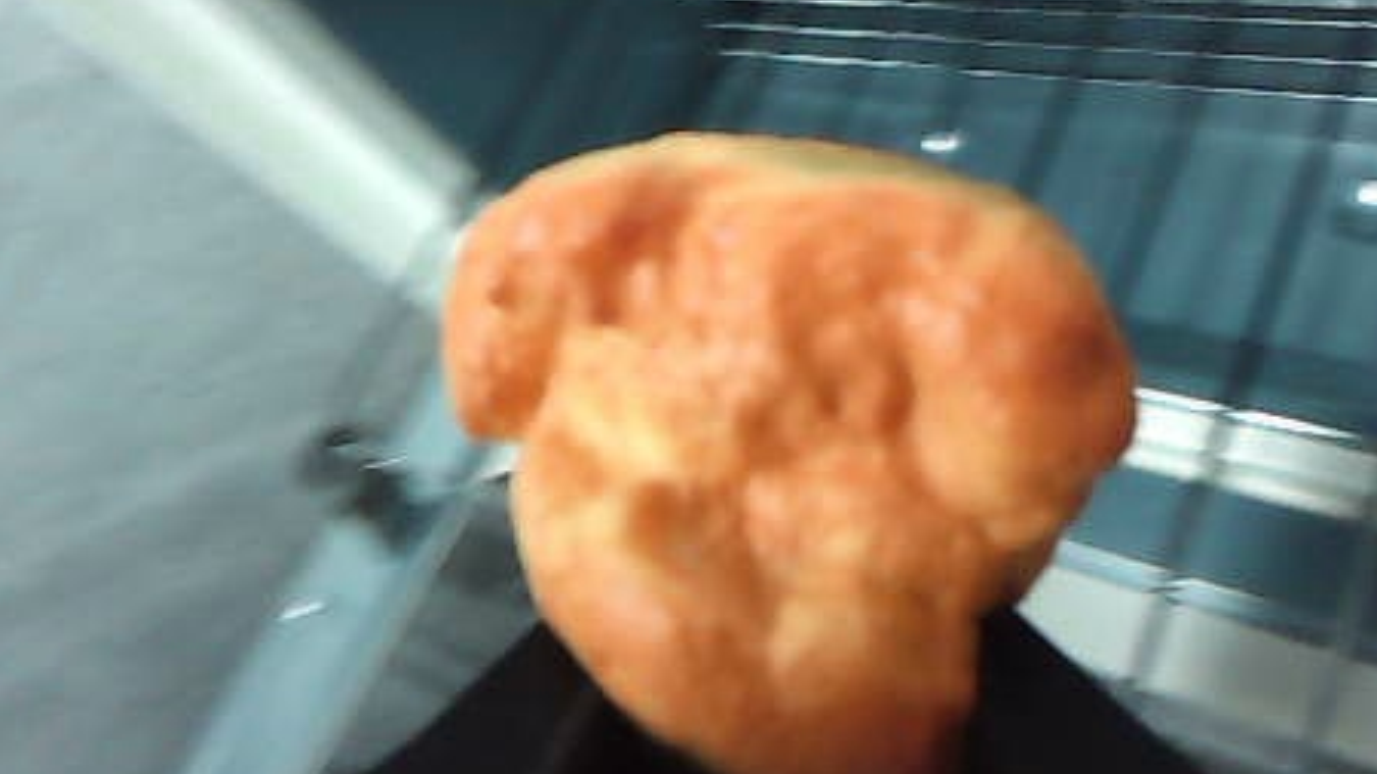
will need to grip the golden-brown bread seen at (x=806, y=380), how wide is it
(A) 21 mm (B) 43 mm
Answer: (B)
